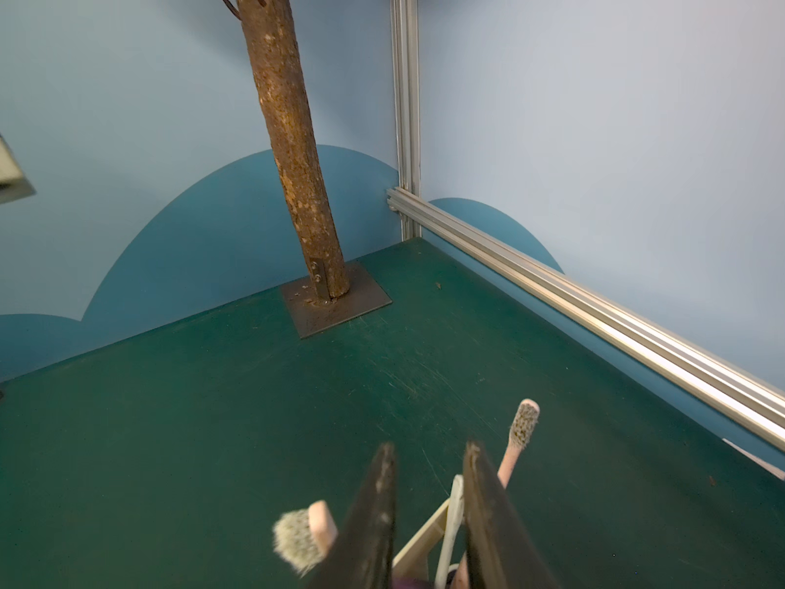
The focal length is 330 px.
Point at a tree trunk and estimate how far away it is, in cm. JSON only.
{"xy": [271, 43], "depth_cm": 34.4}
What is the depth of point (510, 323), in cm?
49.5
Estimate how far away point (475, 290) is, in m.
0.56
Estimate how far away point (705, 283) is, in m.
0.33
